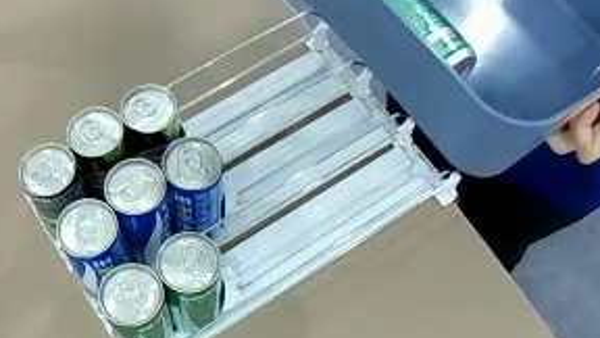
### Jaw opening for the green can at (x=190, y=259)?
4.5 cm.

### Hey, how wide's the blue can at (x=88, y=228)?
4.8 cm.

### At what distance from the camera does the blue can at (x=88, y=228) appear?
60.6 cm.

### How far is the green can at (x=190, y=259) from where the picture was taken?
59.8 cm.

